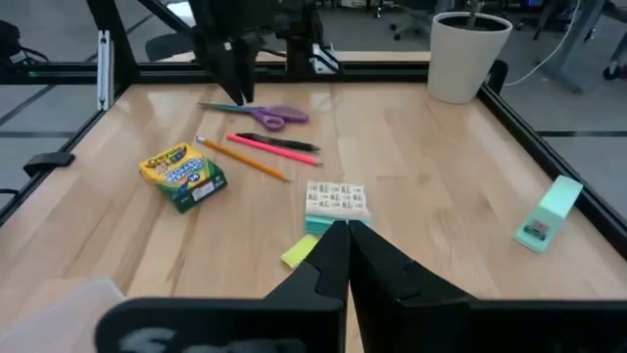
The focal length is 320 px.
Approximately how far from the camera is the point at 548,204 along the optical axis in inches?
13.34

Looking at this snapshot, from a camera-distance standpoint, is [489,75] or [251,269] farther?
[489,75]

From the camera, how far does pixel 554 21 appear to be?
347.1cm

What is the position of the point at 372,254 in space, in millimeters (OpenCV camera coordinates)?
(15, 19, 78)

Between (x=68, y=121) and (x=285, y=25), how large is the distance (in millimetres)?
2198

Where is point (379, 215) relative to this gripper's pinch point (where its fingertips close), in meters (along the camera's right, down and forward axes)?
(0.071, 0.028, 0.283)

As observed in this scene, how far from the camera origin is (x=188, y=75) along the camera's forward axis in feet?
2.161

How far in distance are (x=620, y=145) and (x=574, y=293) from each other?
229.2 cm

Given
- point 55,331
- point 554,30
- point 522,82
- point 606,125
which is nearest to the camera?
point 55,331

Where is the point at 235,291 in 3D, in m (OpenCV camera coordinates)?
(-0.078, 0.113, 0.315)

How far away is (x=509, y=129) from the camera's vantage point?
21.01 inches

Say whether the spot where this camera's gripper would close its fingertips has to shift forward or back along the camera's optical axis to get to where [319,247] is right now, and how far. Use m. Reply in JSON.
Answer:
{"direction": "back", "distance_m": 0.027}

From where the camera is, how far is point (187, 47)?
0.339 meters

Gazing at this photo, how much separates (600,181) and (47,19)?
16.825 ft

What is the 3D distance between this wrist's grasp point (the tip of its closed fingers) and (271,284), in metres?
0.237

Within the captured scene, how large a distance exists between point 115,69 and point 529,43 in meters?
3.947

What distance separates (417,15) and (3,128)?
356.2 cm

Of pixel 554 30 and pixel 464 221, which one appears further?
pixel 554 30

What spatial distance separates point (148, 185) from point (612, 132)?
270.5cm

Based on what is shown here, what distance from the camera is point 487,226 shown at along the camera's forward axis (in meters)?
0.380

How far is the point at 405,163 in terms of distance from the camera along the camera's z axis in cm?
47.2

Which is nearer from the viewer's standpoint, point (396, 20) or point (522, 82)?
point (522, 82)

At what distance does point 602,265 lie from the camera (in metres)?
0.340

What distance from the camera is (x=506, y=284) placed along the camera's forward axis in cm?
32.2

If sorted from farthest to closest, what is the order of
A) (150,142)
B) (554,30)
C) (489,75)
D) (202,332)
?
(554,30), (489,75), (150,142), (202,332)

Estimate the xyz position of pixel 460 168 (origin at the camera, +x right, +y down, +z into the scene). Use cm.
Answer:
(21.6, -1.4, 46.3)

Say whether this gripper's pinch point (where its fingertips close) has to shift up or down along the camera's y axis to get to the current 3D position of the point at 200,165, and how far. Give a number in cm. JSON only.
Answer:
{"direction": "up", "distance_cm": 3.5}
